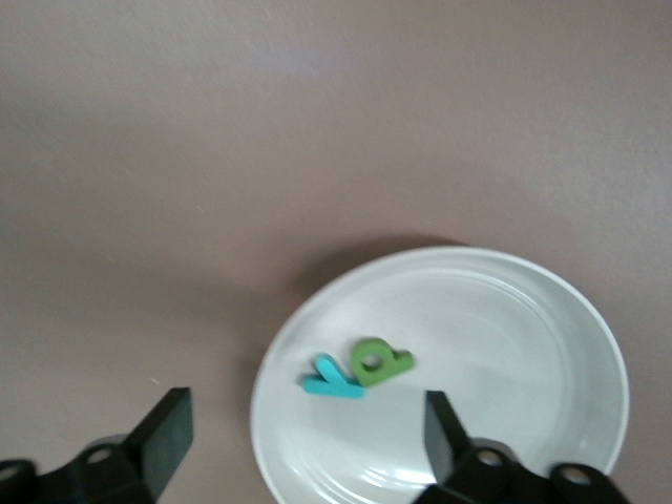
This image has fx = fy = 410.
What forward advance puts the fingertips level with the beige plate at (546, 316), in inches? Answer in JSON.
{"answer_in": 2.0}
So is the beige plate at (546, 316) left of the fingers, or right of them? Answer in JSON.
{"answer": "right"}
